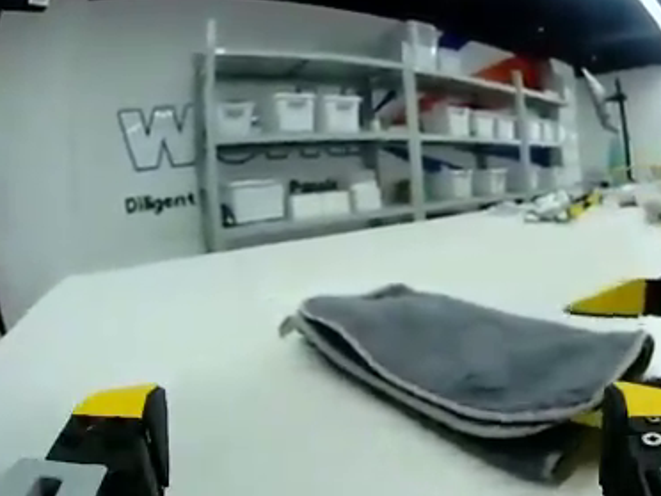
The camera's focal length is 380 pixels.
<question>Depth estimate for pixel x=159, y=351, please. (in meters)</question>
<answer>0.42 m</answer>
<question>What's the camera depth reading for pixel x=306, y=150, in meters?</question>
<answer>3.00 m</answer>
<question>Pixel x=402, y=217 and pixel x=79, y=66: which one is nearer to the camera?</question>
<answer>Pixel x=79, y=66</answer>
